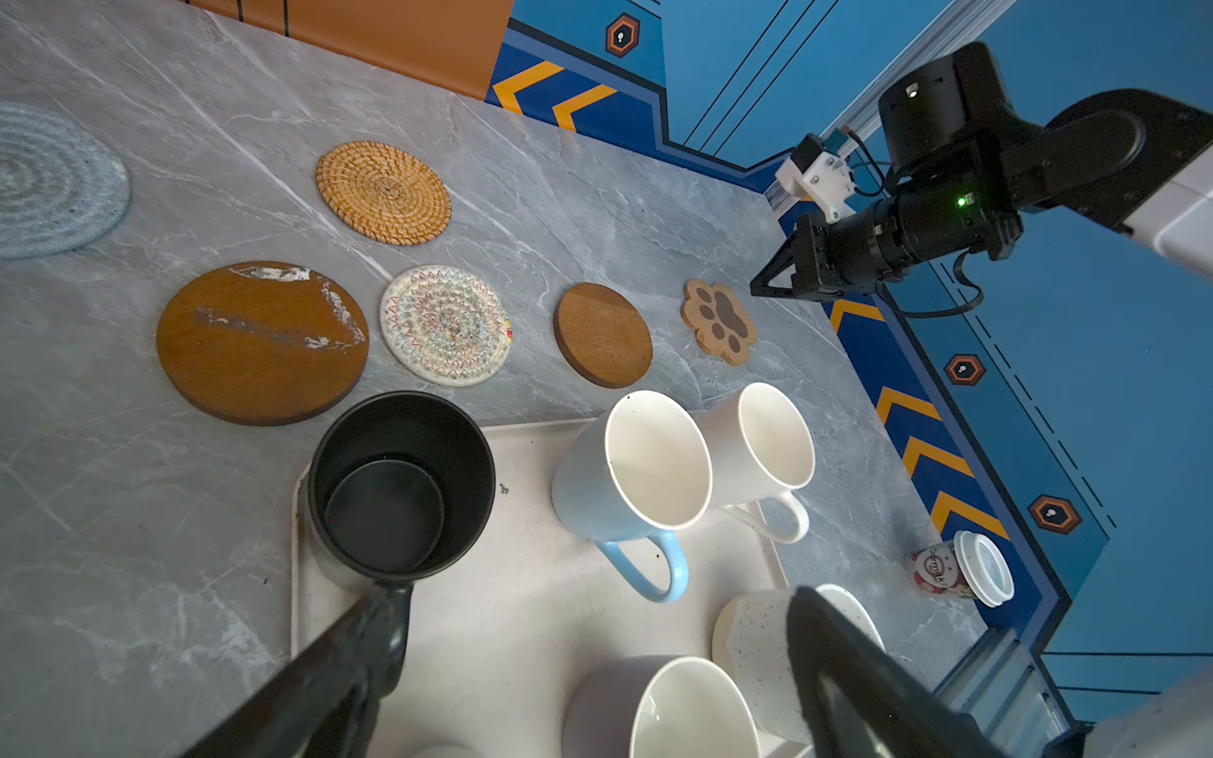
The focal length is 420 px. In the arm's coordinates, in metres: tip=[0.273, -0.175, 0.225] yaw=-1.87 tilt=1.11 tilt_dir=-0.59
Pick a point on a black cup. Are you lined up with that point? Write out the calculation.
Black cup: at (400, 485)
Going straight down, the gripper lands at: (408, 645)
Offset right in the image ≈ -0.023 m
Offset up in the image ≈ 0.083 m
Image right, in the arm's axes = (cos(yaw), sin(yaw)) = (cos(-1.87), sin(-1.87)) = (-0.295, -0.956)
Image up, in the arm's axes = (-sin(yaw), cos(yaw)) = (0.956, -0.295)
Move = offset right * image right + offset up * image up = -0.023 * (-0.295, -0.956) + 0.083 * (0.956, -0.295) = (0.086, -0.002) m
Goal = tip + move = (0.273, -0.175) + (0.086, -0.002) = (0.359, -0.177) m
Distance to move = sqrt(0.086^2 + (-0.002)^2) = 0.086 m
Lined up (within 0.02 m)? 0.086 >= 0.02, so no
